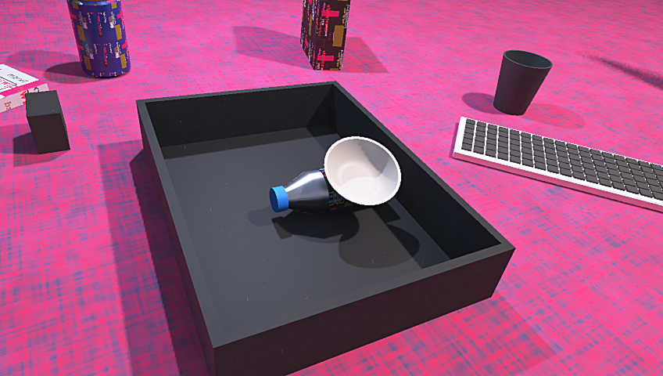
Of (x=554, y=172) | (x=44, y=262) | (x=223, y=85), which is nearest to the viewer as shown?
(x=44, y=262)

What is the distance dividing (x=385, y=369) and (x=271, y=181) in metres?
0.29

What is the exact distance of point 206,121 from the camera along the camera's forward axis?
65.0 cm

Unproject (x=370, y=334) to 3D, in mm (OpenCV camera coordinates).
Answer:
(36, 136, 416)

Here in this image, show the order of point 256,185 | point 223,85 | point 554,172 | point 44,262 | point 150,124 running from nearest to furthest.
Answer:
point 44,262, point 150,124, point 256,185, point 554,172, point 223,85

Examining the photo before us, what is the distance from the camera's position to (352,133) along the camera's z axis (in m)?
0.69

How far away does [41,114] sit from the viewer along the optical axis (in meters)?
0.57

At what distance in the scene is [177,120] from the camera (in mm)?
630

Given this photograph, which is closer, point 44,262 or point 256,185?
point 44,262

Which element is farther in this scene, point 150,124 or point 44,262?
point 150,124

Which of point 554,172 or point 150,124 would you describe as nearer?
point 150,124

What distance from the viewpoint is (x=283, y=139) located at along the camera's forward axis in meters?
0.70

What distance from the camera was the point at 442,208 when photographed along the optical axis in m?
0.52

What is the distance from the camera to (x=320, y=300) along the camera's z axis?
17.98 inches

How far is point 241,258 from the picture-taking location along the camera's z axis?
0.49 m

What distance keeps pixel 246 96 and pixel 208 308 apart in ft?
1.26

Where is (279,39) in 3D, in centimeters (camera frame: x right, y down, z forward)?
(-12.3, -34.9, 105.9)

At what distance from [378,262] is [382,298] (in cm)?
12.2

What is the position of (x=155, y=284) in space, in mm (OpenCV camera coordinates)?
(-178, 97, 453)

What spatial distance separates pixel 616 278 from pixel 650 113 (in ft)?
1.97

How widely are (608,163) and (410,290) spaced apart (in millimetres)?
514

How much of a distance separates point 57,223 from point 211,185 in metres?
0.18

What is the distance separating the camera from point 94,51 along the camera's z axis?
76.4 centimetres
